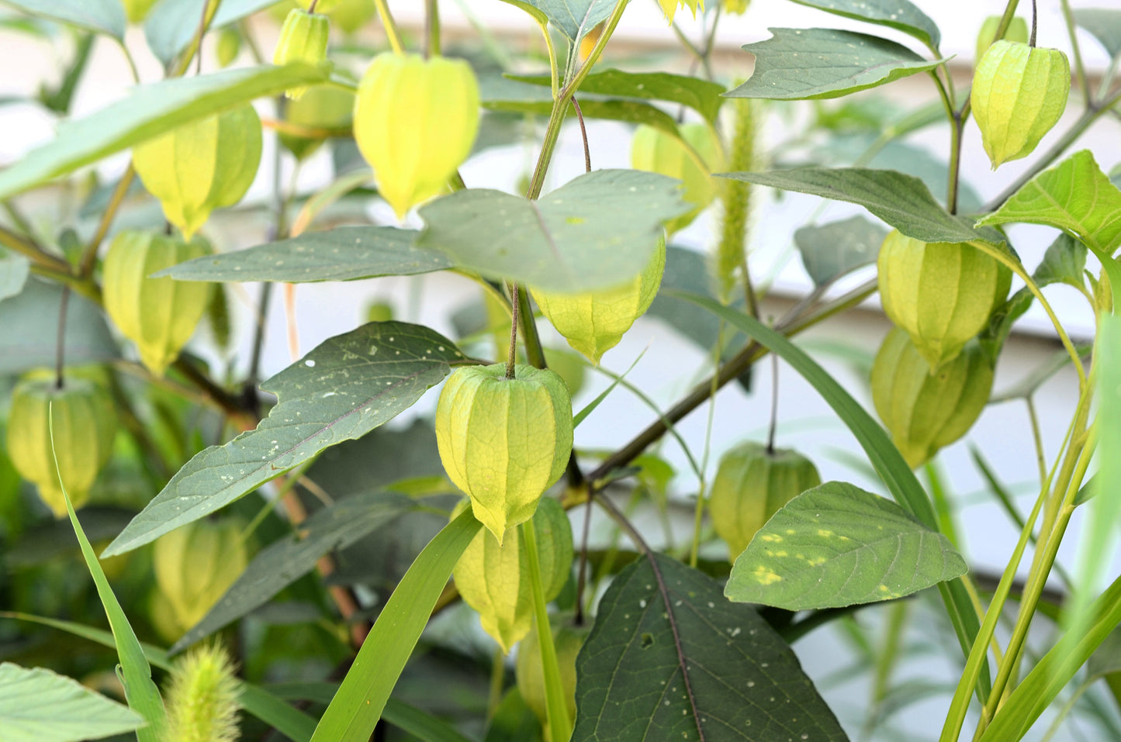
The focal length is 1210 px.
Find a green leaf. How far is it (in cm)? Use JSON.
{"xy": [874, 457], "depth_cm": 29.4}
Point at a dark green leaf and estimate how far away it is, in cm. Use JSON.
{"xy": [305, 419], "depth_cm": 24.8}
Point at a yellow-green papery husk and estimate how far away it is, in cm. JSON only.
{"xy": [503, 440], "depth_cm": 23.7}
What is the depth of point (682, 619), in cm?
30.6
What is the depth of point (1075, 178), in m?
0.225
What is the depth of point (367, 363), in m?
0.271
